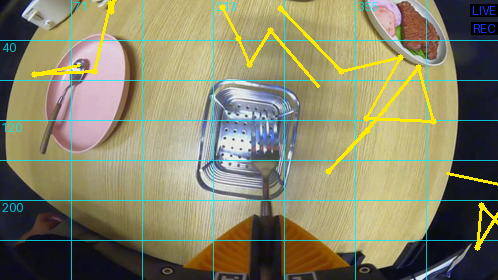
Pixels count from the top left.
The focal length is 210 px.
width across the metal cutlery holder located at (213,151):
123 mm.
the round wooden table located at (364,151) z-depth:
277 mm.
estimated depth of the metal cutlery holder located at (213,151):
259 mm.
